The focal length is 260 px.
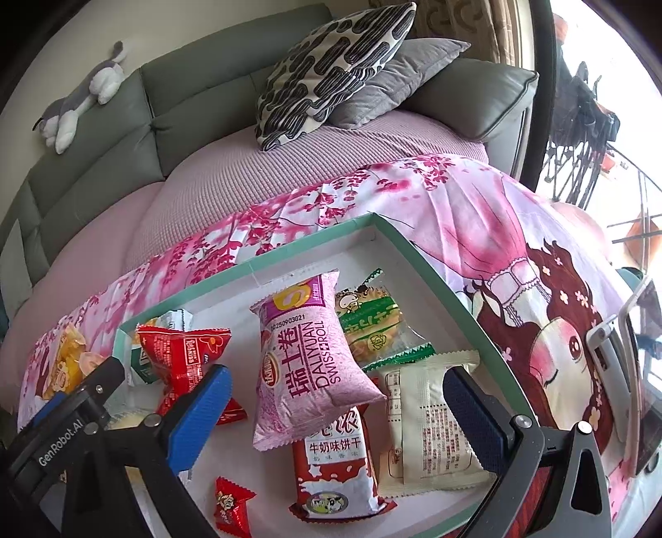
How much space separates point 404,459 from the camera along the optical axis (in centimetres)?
11.1

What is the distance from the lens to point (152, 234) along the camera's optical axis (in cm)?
35.8

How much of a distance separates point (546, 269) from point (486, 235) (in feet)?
0.232

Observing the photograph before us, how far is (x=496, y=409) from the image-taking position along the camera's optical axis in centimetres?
6.7

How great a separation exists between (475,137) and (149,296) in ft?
2.038

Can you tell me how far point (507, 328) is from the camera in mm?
157

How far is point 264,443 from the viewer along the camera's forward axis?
0.101 meters

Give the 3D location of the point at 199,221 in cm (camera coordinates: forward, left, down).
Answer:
(33.5, 20.6, -10.7)

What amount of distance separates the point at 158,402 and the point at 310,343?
0.168 meters

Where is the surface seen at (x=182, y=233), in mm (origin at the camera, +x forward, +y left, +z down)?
(330, 233, -89)

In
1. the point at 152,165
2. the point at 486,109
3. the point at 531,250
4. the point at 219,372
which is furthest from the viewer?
the point at 152,165

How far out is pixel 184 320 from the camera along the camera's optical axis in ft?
0.643

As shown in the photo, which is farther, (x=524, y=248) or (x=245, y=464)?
(x=524, y=248)

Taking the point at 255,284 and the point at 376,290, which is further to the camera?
the point at 255,284

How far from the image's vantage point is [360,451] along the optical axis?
0.111 meters

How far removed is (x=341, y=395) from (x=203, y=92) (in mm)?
994

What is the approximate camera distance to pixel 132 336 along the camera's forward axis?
0.664 ft

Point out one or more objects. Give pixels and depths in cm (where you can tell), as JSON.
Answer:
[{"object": "red-and-white biscuit packet", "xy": [331, 476], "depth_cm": 10.4}, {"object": "small red candy", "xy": [232, 505]}, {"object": "puffy pink Swiss roll bag", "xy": [306, 364], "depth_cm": 10.6}, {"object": "clear-wrapped green pastry", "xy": [377, 327]}, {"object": "flat cream sachet", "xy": [426, 431], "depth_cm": 11.6}]
